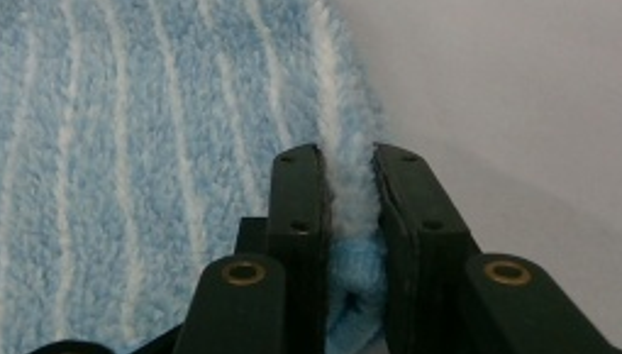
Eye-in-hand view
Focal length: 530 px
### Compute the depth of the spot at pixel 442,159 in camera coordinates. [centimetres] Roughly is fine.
about 13 cm

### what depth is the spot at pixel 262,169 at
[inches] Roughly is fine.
about 5 in

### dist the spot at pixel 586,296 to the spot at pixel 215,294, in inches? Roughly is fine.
about 3 in

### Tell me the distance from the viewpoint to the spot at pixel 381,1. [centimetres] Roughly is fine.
about 15 cm

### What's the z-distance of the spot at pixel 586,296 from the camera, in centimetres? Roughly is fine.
about 11 cm

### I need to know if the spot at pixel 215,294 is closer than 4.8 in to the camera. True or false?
true

